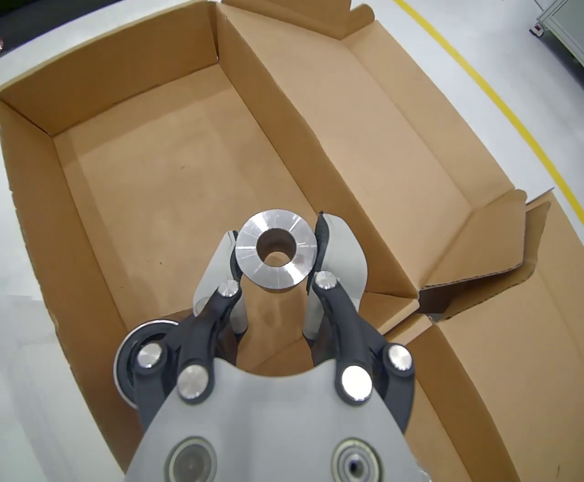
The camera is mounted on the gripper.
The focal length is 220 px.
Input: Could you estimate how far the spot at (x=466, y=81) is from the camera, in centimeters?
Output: about 116.0 centimeters
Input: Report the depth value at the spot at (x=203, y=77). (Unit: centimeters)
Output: about 24.4 centimeters
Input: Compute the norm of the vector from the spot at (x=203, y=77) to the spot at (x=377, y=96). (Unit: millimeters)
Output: about 212 millimeters
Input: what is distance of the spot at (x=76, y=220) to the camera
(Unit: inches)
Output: about 7.7 inches
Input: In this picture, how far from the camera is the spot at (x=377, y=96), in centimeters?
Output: about 26.8 centimeters
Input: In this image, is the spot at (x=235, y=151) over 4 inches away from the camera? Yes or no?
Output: yes
